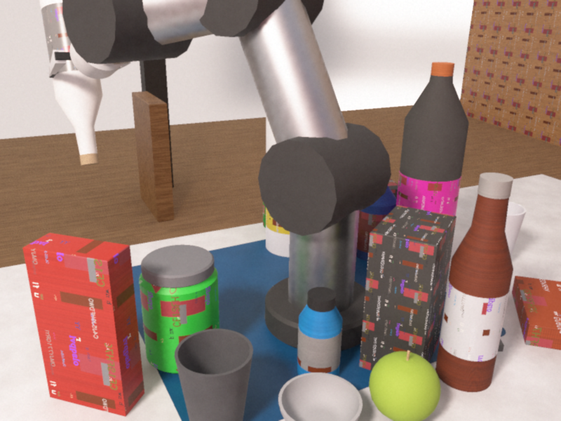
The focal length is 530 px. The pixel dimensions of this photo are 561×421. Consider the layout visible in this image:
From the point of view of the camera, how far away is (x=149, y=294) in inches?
21.63

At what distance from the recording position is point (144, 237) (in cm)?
270.7

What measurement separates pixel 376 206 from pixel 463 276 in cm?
29.7

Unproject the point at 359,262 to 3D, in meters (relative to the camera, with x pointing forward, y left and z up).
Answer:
(0.845, -0.126, -0.083)

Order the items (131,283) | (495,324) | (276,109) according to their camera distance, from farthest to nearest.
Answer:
(276,109)
(495,324)
(131,283)

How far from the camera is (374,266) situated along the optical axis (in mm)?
549

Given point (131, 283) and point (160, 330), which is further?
point (160, 330)

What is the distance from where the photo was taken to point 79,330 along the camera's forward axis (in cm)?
49.9

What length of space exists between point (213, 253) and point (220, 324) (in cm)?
20.8

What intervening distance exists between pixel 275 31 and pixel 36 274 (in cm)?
34.3

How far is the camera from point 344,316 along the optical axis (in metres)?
0.633

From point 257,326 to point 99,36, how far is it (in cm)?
39.3

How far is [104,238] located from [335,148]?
2.338 meters

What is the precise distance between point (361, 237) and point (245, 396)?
0.405 m

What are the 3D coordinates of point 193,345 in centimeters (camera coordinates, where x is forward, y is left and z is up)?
(51.1, 8.5, -13.1)

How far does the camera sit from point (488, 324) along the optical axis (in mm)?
532

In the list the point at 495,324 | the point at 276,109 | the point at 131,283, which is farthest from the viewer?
the point at 276,109

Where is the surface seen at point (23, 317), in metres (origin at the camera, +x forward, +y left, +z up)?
(0.685, 0.334, -0.139)

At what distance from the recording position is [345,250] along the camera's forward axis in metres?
0.612

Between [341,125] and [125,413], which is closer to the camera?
[125,413]

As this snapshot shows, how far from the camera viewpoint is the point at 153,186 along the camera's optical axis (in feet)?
9.347

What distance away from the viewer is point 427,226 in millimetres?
552
